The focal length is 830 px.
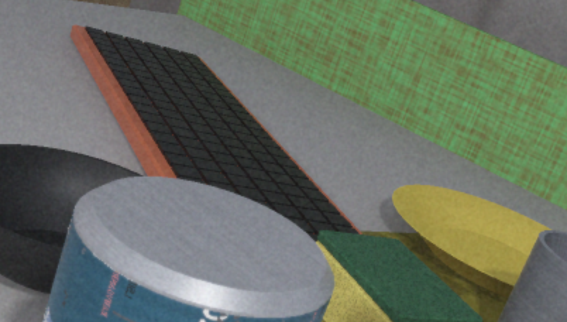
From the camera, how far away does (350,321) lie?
42.1cm

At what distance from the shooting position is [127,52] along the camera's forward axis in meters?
0.776

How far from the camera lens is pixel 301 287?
216 mm

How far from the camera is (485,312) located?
530mm

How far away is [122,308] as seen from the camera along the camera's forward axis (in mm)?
204
